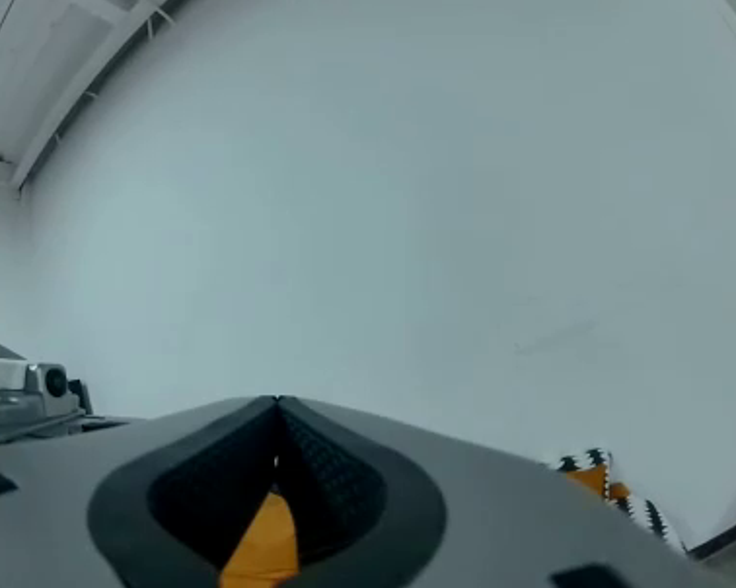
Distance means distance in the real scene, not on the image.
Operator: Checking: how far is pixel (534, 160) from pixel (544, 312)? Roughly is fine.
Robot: I'd say 14 inches.
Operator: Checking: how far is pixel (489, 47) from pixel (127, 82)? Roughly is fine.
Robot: I'd say 65 inches.
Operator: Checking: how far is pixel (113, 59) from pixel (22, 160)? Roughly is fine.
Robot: I'd say 48 inches.
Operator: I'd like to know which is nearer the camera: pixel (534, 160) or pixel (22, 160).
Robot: Pretty sure it's pixel (534, 160).
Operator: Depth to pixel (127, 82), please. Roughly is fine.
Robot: The camera is 37 inches from pixel (127, 82).
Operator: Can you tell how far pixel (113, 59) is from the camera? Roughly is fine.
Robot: I'd estimate 37 inches.
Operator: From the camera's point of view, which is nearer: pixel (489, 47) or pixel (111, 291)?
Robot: Should be pixel (489, 47).
